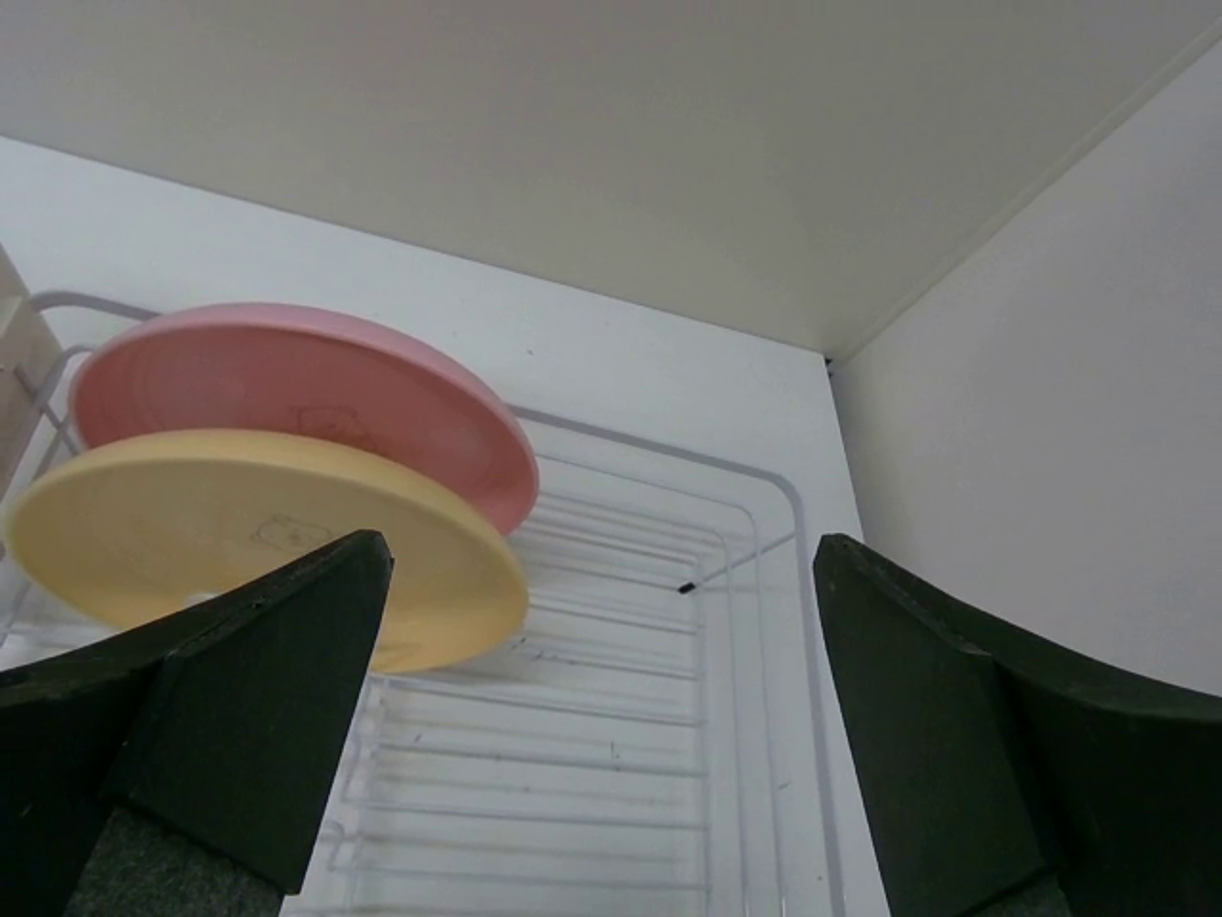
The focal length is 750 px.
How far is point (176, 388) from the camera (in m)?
0.29
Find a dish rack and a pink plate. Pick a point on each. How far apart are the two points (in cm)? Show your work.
Dish rack: pixel (621, 763), depth ≈ 44.1 cm
Pink plate: pixel (273, 367), depth ≈ 28.9 cm
Gap across the image ≈ 25.4 cm
Depth gap = 44.1 − 28.9 = 15.2 cm
Distance = √(gap across the image² + depth gap²) = √(25.4² + 15.2²) = 29.6 cm
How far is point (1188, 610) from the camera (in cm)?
41.7
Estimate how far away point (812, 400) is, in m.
0.67
